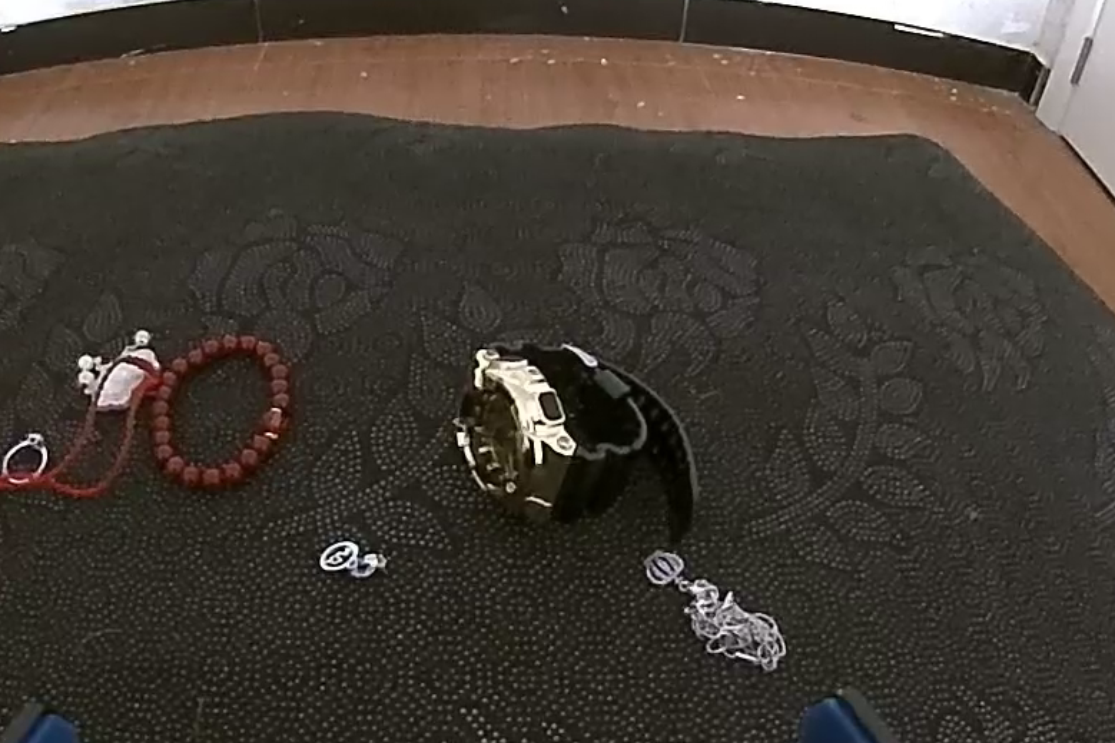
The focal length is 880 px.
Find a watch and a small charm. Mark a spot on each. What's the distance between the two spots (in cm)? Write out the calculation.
Watch: pixel (556, 427), depth ≈ 26.7 cm
Small charm: pixel (739, 634), depth ≈ 26.3 cm
Difference in the image plane ≈ 8.8 cm
Depth difference = 26.7 - 26.3 = 0.4 cm
Distance = √(difference in the image plane² + depth difference²) = √(8.8² + 0.4²) = 8.8 cm
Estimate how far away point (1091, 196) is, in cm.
124.1
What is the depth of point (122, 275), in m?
0.38
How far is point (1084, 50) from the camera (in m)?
1.22
